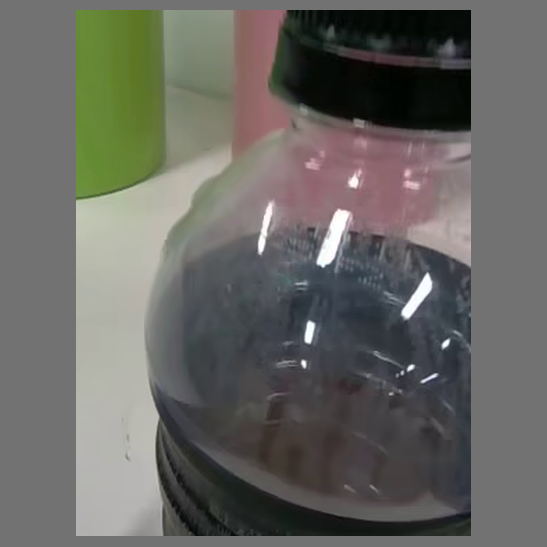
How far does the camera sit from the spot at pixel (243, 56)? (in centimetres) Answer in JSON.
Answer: {"estimate_cm": 32.9}
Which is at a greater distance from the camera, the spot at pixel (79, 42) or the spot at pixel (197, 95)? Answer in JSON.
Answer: {"estimate": "spot at pixel (197, 95)"}
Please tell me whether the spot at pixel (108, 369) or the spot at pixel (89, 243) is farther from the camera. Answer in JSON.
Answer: {"estimate": "spot at pixel (89, 243)"}
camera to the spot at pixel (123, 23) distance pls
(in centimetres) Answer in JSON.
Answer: {"estimate_cm": 32.4}
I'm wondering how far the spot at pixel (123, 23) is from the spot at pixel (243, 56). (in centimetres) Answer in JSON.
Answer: {"estimate_cm": 7.5}
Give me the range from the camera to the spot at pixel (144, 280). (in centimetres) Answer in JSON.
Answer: {"estimate_cm": 29.9}
